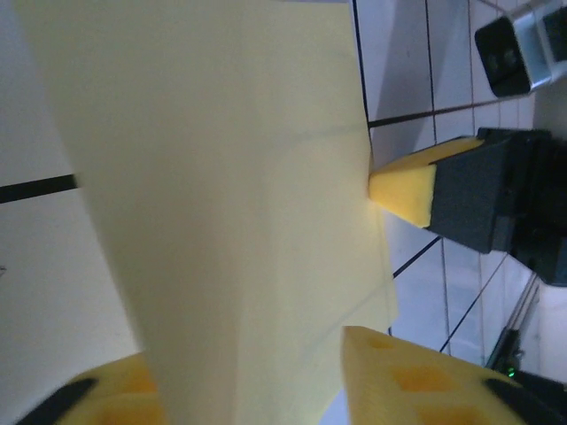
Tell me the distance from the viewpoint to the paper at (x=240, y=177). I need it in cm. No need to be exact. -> 14 cm
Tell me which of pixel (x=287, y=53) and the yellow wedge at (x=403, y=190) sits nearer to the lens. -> pixel (x=287, y=53)
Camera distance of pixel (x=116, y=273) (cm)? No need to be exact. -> 11 cm
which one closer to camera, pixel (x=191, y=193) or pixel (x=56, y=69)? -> pixel (x=56, y=69)
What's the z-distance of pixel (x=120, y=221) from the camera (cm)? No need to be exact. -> 11 cm
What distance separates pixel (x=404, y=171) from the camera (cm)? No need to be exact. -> 19 cm
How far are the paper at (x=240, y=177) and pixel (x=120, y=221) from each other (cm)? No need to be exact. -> 5 cm
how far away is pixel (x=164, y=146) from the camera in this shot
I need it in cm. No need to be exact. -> 11 cm
